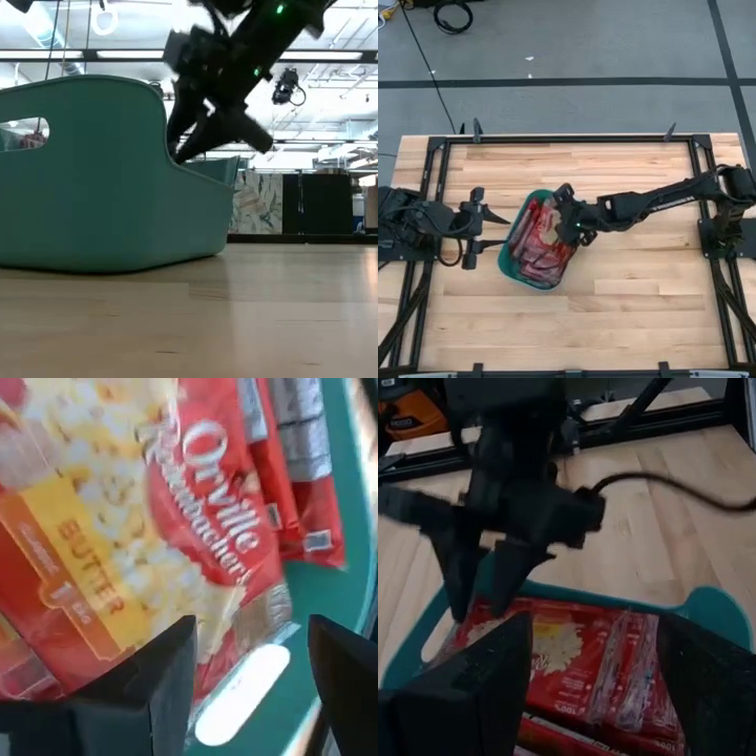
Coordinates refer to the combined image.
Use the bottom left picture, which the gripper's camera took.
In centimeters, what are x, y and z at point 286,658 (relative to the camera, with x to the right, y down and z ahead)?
(4.6, 4.3, 15.6)

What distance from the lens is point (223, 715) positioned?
0.471 feet

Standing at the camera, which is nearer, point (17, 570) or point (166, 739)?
point (166, 739)

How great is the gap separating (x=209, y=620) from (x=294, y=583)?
2.70 inches

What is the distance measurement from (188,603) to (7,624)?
2.39 inches

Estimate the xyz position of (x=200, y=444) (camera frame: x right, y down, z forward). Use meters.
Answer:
(0.005, -0.044, 0.122)

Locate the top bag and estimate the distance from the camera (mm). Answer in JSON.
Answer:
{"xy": [207, 557], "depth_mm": 135}

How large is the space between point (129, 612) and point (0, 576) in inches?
1.61

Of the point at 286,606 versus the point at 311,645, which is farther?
the point at 286,606

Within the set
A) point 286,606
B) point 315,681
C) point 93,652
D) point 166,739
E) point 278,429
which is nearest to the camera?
point 166,739

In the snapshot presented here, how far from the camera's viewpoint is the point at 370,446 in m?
0.420

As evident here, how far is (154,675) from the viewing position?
6.6cm

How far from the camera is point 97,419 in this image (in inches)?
3.95

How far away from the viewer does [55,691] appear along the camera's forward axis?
118mm

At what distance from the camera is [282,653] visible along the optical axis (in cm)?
15.9

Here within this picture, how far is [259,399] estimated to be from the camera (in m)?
0.131

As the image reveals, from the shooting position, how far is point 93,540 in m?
0.110

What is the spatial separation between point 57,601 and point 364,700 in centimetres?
8.9
